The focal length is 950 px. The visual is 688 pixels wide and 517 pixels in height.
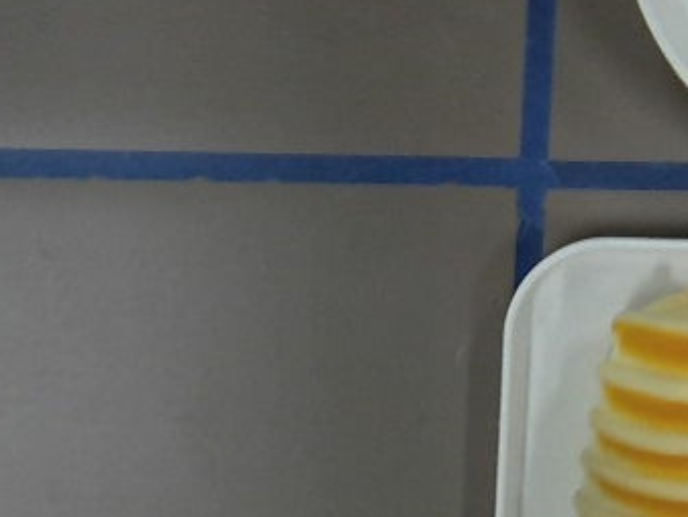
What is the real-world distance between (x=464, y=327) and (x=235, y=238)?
0.087 m

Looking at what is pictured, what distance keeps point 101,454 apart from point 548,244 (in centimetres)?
18.1

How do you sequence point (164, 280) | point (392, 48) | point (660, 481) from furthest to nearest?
point (164, 280), point (392, 48), point (660, 481)

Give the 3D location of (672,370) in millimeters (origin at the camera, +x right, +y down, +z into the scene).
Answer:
(106, 36, 296)

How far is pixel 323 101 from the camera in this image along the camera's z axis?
0.328 m

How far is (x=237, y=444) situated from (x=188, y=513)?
3.4 cm

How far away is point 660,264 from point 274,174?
0.139 m

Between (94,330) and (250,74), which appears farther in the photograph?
(94,330)

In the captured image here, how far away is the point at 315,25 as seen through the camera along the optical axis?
1.061 ft

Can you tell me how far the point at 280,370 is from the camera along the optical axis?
34.6cm

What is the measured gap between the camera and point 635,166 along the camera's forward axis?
0.323 m

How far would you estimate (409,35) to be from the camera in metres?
0.321

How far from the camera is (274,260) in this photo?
33.9cm

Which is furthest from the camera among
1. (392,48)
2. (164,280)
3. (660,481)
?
(164,280)

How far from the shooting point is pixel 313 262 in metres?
0.338

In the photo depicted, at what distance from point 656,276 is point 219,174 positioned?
6.18 inches

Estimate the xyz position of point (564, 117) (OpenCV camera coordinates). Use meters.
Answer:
(0.075, -0.048, 0.322)

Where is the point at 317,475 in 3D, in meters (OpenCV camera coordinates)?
(-0.010, 0.081, 0.353)

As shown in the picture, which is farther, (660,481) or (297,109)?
(297,109)

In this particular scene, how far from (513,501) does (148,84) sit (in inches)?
7.72

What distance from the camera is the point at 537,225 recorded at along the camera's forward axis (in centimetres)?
32.9

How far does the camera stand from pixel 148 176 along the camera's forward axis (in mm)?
337
